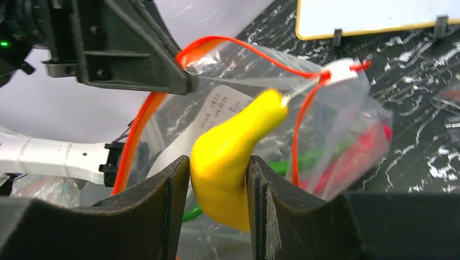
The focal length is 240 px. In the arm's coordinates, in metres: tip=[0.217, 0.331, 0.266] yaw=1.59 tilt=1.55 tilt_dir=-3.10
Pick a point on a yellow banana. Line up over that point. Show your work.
Yellow banana: pixel (230, 157)
Spot straight below the gripper: (217, 159)
Error right in the picture ≈ 0.019 m
Error up in the picture ≈ -0.012 m
Picture right, in the arm's axes = (cos(yaw), sin(yaw)) = (cos(1.59), sin(1.59)) = (-0.019, 1.000)
Picture up, in the arm's axes = (-sin(yaw), cos(yaw)) = (-1.000, -0.019)
Move = error right * picture right + error up * picture up = 0.019 * (-0.019, 1.000) + (-0.012) * (-1.000, -0.019) = (0.012, 0.019) m
New position = tip + move = (0.217, 0.331) + (0.012, 0.019) = (0.229, 0.350) m
Length of the move = sqrt(0.012^2 + 0.019^2) = 0.022 m
Already lined up (within 0.02 m)? 0.022 >= 0.02, so no
